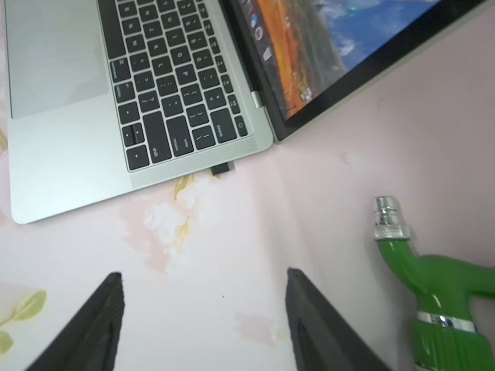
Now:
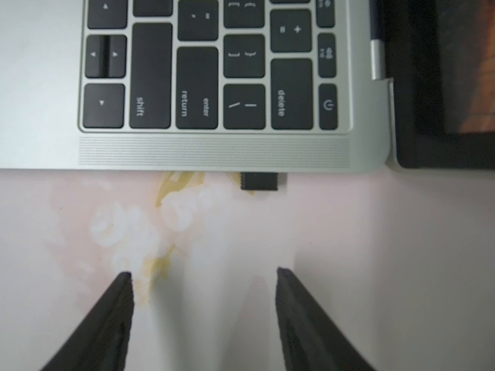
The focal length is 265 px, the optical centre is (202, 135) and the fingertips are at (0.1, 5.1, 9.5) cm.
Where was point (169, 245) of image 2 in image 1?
[186, 217]
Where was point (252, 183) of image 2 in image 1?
[217, 171]
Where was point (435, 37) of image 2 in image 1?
[270, 86]
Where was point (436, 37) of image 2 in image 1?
[270, 85]
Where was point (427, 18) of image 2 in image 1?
[267, 79]
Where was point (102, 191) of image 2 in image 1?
[145, 201]
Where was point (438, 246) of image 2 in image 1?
[314, 173]
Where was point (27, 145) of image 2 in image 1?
[104, 187]
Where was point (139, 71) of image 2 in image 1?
[150, 136]
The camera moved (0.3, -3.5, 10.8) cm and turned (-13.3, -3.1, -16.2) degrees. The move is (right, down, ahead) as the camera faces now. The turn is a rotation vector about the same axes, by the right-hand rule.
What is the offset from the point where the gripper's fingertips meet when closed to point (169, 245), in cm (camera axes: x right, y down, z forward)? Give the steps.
Same point in image 1: (186, 217)
Lens distortion: small
Without the rotation = (186, 217) rotated by (13.3, 3.1, 16.2) degrees = (188, 148)
Shift in y = 148 - 245 = -97 px
Pixels from centre = 148 - 135 = 13 px
Depth = (focal length × move down - pixels from centre × move ahead) / shift = (265 × (-3.5) - 13 × 10.8) / (-97) = (-927.5 - 140.4) / (-97) = -1067.9 / (-97) = 11.0 cm
Right of the camera ≈ -1.4 cm
Down from the camera ≈ 4.3 cm
From the fingertips = (right, down, depth) - fingertips = (-1.4, 4.3, 11.0) - (0.1, 5.1, 9.5) = (-1.5, -0.8, 1.5) cm
Would the fingertips close on that exact spot? no
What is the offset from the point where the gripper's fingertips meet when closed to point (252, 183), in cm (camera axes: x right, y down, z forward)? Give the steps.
Same point in image 1: (217, 171)
Lens distortion: small
Without the rotation = (217, 171) rotated by (13.3, 3.1, 16.2) degrees = (229, 115)
Shift in y = 115 - 183 = -68 px
Pixels from centre = 115 - 135 = -20 px
Depth = (focal length × move down - pixels from centre × move ahead) / shift = (265 × (-3.5) - (-20) × 10.8) / (-68) = (-927.5 - (-216)) / (-68) = -711.5 / (-68) = 10.5 cm
Right of the camera = (x - centre x) × depth / focal length = (252 - 202) × 10.5 / 265 = 2.0 cm
Down from the camera = (y - centre y) × depth / focal length = (183 - 135) × 10.5 / 265 = 1.9 cm
From the fingertips = (right, down, depth) - fingertips = (2.0, 1.9, 10.5) - (0.1, 5.1, 9.5) = (1.9, -3.2, 1.0) cm
Would the fingertips close on that exact spot? no
